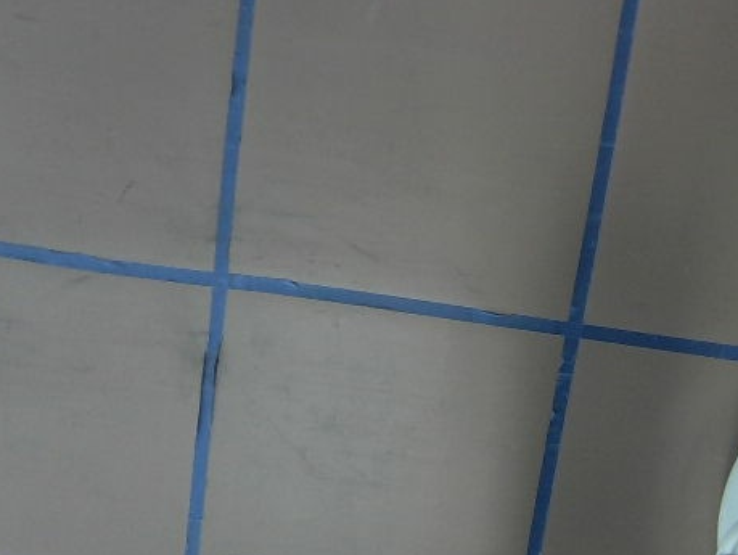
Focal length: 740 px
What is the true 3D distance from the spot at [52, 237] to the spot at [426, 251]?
10.2 in
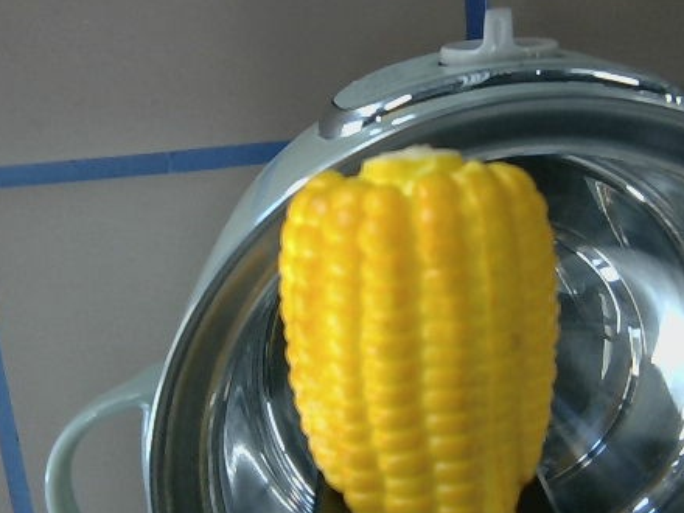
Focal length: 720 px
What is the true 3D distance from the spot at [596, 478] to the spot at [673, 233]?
4.5 in
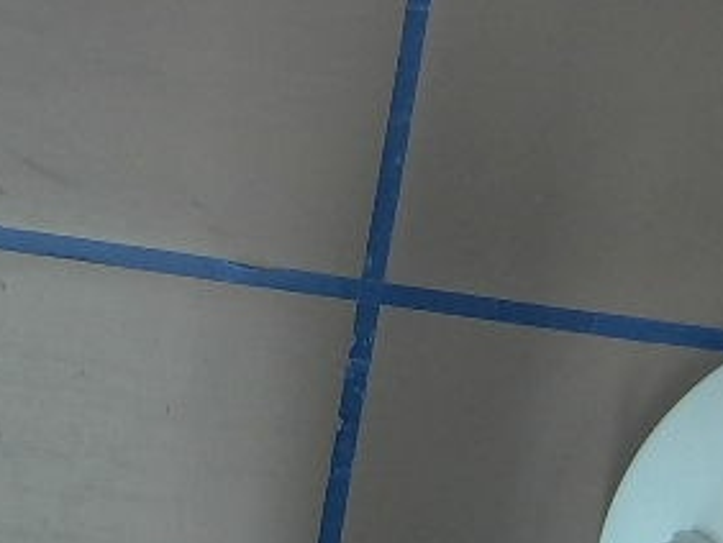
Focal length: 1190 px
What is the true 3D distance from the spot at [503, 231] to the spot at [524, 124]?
1.8 in
